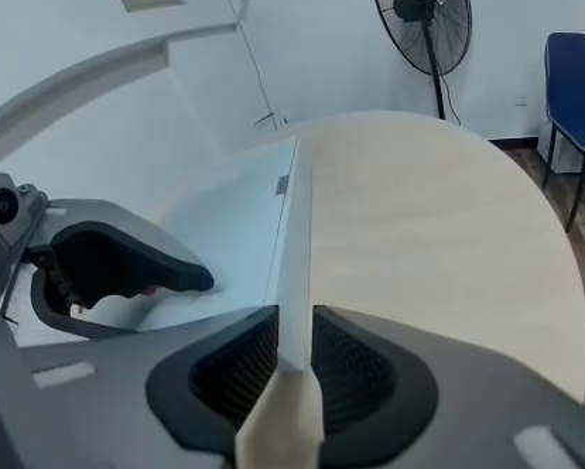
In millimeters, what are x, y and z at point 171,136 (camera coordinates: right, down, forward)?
(-759, -591, 1141)

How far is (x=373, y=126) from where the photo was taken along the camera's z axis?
39.5 cm

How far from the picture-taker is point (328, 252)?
229mm

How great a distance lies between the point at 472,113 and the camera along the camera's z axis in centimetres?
102.8

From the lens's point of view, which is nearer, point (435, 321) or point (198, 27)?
point (435, 321)

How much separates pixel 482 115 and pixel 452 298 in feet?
5.429

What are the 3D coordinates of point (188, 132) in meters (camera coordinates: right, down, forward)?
(-0.689, -0.656, 1.225)

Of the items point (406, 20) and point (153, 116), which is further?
point (153, 116)

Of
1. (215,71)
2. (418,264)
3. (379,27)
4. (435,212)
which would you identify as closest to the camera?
(418,264)

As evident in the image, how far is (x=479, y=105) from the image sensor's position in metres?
0.969

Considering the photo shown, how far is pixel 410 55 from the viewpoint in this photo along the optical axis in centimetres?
96.8

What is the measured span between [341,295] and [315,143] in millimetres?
383

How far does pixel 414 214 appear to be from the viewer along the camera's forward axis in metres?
0.206

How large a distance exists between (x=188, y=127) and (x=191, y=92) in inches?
9.14

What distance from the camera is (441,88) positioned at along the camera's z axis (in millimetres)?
1000

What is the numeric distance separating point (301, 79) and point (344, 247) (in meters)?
1.713

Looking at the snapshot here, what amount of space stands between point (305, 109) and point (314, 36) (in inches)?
23.22

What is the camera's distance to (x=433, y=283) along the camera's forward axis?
15.2 centimetres

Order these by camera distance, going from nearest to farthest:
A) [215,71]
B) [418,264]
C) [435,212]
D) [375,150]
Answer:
[418,264], [435,212], [375,150], [215,71]

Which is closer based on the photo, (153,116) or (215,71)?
(153,116)

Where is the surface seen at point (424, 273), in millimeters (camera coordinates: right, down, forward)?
(108, 35, 162)

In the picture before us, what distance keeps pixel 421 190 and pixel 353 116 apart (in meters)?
0.370

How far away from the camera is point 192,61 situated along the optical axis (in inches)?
40.90
